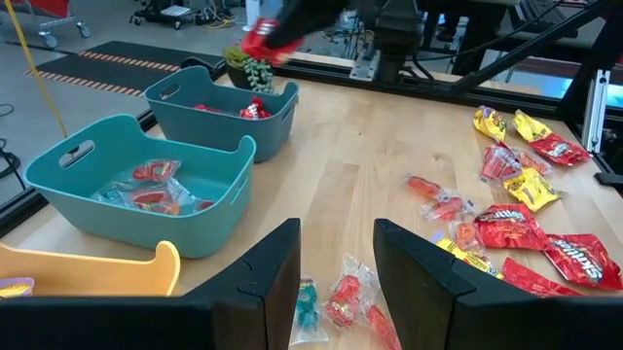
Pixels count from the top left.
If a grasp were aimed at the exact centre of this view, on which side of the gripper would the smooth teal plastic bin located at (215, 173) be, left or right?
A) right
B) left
B) left
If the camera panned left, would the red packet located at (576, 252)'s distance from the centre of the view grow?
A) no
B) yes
B) yes
